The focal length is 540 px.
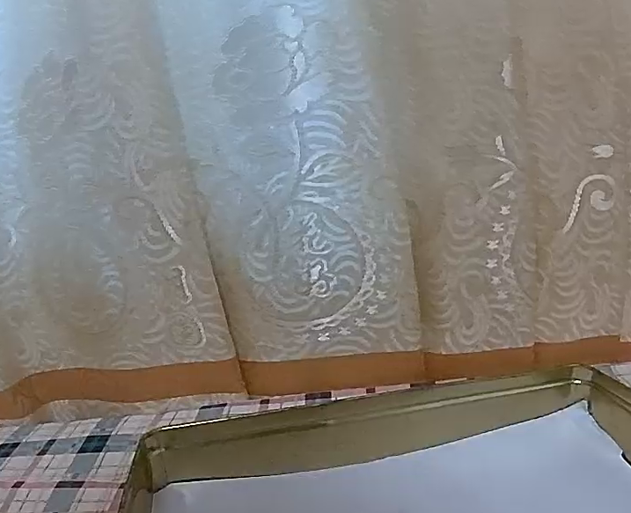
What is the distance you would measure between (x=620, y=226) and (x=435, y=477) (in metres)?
0.27

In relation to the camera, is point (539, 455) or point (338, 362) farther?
point (338, 362)

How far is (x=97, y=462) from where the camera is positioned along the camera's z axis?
34.1 centimetres

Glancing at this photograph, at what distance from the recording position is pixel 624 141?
0.39 meters

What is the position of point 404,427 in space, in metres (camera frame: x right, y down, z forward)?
(0.054, 0.102, 0.311)

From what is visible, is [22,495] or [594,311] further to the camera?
[594,311]

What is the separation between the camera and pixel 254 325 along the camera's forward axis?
423 mm

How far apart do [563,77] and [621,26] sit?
0.256ft

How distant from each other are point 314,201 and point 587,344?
0.27 m

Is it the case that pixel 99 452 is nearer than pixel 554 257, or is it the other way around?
pixel 99 452

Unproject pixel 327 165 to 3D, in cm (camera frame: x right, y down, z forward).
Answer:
(0.9, -6.5, 38.5)

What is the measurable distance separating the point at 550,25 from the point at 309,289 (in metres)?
0.28

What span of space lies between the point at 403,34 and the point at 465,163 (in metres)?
0.11

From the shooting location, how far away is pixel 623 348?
0.44 m

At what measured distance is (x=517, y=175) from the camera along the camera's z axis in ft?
1.31

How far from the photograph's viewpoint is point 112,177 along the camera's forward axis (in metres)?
0.38

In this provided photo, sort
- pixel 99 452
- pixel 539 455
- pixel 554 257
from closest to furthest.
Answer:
1. pixel 539 455
2. pixel 99 452
3. pixel 554 257

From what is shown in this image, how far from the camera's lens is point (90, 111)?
36.7 centimetres

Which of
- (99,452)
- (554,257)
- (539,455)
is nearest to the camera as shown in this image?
(539,455)

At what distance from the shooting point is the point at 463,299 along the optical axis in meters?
0.42

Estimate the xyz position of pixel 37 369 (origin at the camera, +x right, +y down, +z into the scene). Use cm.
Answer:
(-25.1, 9.1, 43.4)

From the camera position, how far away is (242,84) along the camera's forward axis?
0.38 m

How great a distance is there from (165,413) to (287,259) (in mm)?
158
